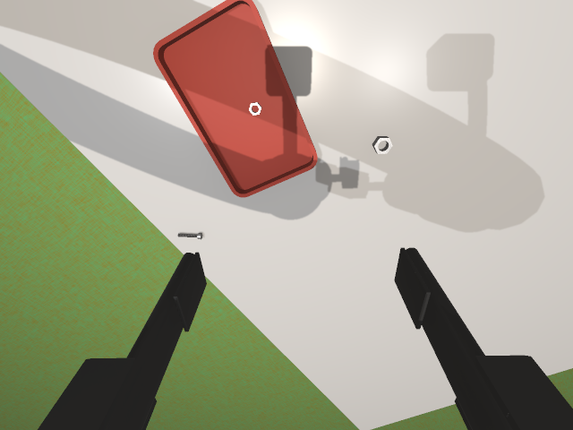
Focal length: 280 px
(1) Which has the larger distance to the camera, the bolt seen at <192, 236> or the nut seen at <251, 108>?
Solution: bolt
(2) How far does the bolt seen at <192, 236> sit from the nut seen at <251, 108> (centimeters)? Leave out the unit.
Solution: 19.8
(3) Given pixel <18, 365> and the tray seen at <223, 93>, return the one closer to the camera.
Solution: tray seen at <223, 93>
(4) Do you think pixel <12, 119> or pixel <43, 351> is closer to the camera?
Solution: pixel <12, 119>
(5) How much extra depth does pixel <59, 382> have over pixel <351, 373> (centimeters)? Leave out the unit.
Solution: 121.1
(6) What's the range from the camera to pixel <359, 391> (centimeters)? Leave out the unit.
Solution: 58.2
